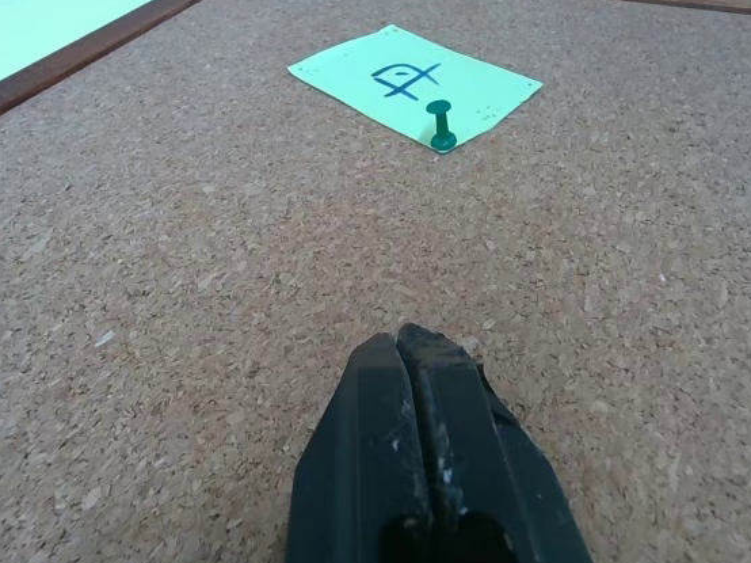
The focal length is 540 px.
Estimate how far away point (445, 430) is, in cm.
6.7
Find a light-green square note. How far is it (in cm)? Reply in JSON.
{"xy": [414, 83], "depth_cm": 18.0}
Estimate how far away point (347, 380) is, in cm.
8.2
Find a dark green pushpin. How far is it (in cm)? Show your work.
Pixel: (441, 124)
Edge pixels: (437, 101), (445, 151)
Apparent size = sqrt((445 - 437)^2 + (151 - 101)^2) = 51 px
Actual size ≈ 1.5 cm
Depth = focal length * actual size / apparent size = 540 * 1.5 / 51 = 15.9 cm
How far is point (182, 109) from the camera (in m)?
0.18
